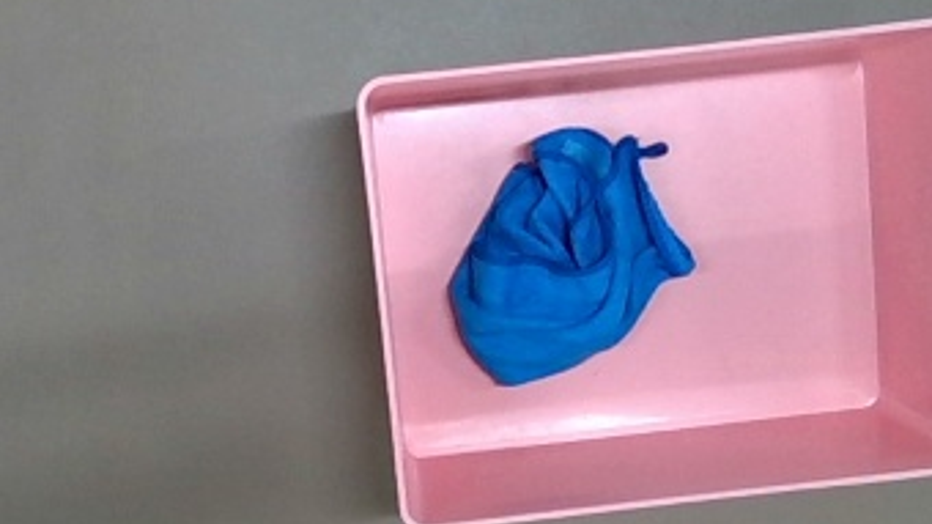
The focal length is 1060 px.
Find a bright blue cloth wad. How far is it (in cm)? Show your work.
Location: (577, 245)
Endpoints: (466, 348), (643, 177)
Span in pixels = √((643 − 466)² + (348 − 177)²) = 246 px
Real span ≈ 14.3 cm
Distance from the camera = focal length × real span / span in pixels = 1060 × 14.3 / 246 = 61.6 cm
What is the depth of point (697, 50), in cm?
53.4
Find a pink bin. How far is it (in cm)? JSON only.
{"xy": [818, 355], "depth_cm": 65.0}
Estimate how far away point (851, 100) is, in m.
0.63
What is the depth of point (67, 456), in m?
0.66
